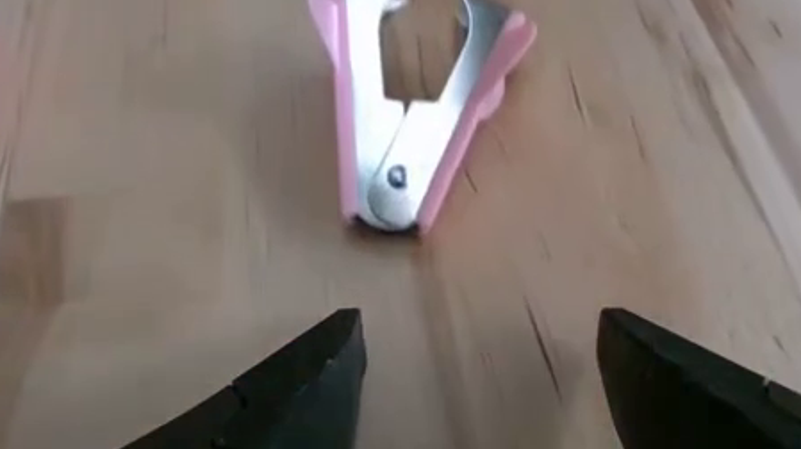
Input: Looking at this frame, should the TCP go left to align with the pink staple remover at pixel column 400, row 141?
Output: yes
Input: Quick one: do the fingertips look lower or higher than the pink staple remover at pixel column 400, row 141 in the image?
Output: lower
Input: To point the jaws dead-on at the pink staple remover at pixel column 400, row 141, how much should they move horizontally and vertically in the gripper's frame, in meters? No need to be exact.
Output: 0.02 meters left, then 0.03 meters up
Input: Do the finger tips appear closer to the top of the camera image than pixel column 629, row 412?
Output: yes
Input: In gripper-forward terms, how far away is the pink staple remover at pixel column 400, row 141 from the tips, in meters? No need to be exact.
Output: 0.02 meters
